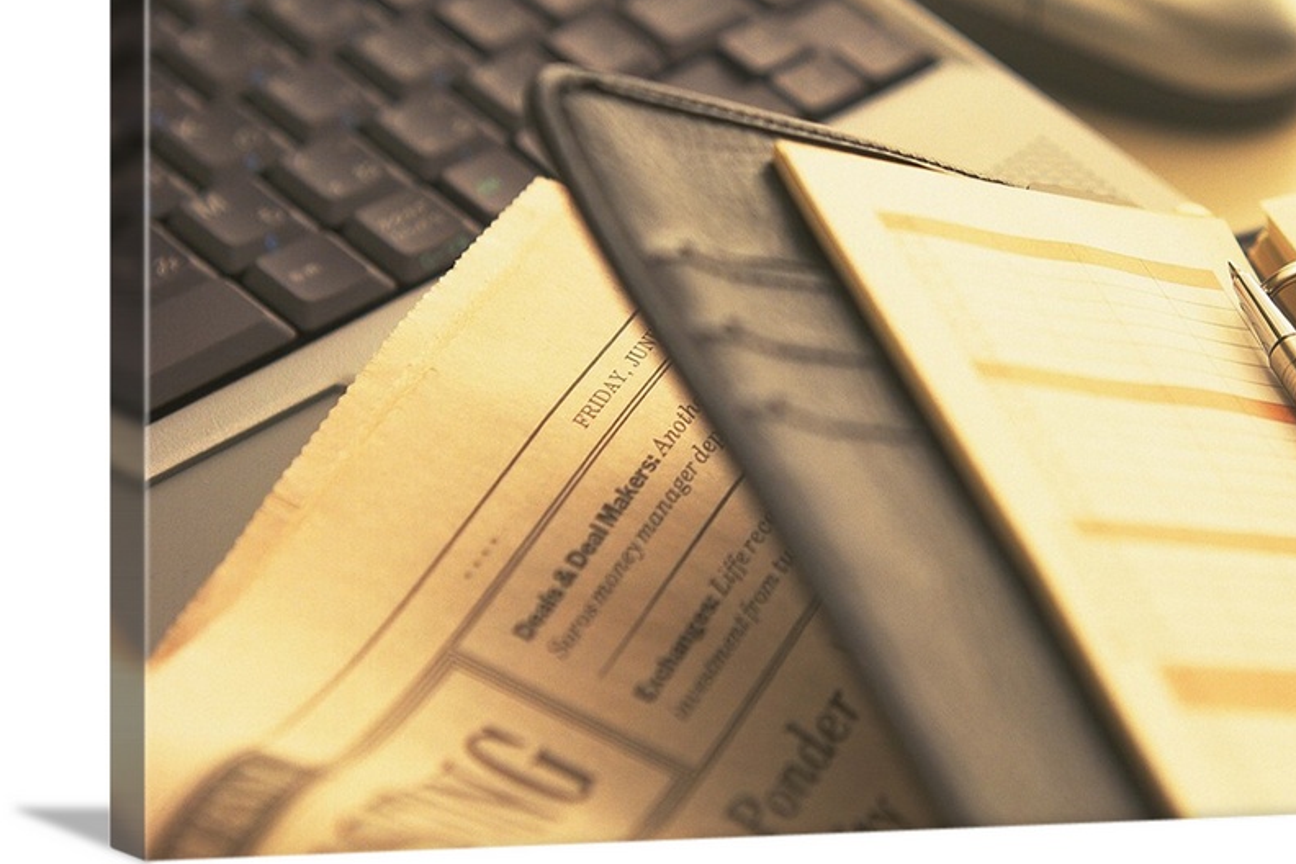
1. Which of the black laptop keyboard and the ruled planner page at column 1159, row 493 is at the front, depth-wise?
The ruled planner page
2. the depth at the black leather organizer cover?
42.9 centimeters
